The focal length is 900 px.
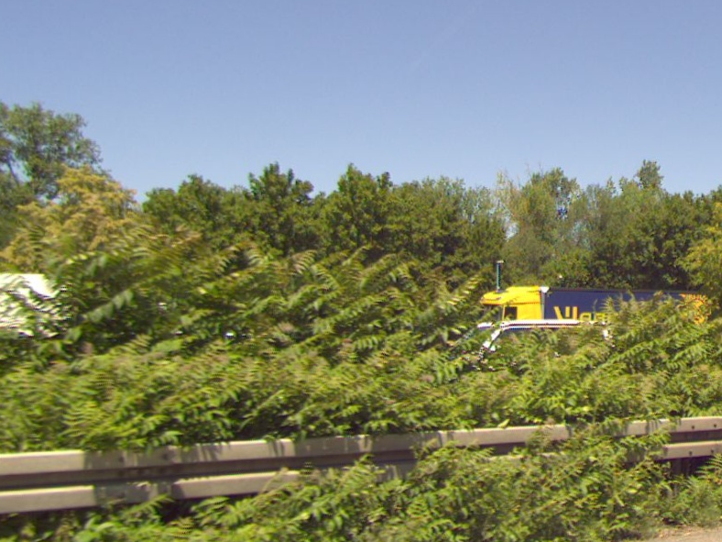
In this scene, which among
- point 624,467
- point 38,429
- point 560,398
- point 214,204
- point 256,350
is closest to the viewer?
point 38,429

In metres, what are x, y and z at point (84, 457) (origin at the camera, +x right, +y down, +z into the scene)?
(-1.44, 0.97, 5.30)

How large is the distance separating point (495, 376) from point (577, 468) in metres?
1.20

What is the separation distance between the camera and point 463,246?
75.4 m

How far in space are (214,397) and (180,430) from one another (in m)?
0.30

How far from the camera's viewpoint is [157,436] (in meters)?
5.42

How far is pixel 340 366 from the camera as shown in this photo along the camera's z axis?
257 inches

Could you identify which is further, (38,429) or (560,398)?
(560,398)

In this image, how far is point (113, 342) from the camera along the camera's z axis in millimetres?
6660

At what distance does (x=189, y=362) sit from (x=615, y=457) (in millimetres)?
2844

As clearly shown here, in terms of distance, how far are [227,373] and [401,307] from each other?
1.75m

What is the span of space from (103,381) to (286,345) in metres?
1.48

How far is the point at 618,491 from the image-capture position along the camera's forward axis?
5.85 meters

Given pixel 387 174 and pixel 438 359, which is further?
pixel 387 174

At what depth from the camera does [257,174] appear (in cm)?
6068

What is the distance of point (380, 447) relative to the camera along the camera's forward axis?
5.88 metres

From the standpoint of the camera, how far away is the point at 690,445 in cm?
657

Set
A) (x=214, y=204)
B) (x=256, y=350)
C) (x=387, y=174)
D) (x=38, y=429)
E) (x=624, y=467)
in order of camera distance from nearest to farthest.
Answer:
(x=38, y=429), (x=624, y=467), (x=256, y=350), (x=214, y=204), (x=387, y=174)

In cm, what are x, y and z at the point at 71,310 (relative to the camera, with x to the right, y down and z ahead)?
(-192, 27, 676)

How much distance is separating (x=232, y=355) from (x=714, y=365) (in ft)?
12.8

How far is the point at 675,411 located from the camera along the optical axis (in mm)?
7571

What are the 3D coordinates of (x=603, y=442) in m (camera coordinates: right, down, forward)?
(1.68, 1.15, 6.10)
